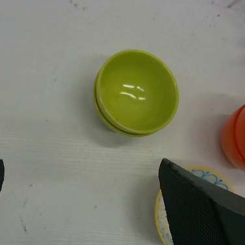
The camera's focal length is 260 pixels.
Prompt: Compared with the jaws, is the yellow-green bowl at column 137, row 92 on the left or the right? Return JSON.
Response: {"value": "right"}

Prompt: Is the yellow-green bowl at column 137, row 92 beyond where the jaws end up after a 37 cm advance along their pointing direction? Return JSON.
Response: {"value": false}

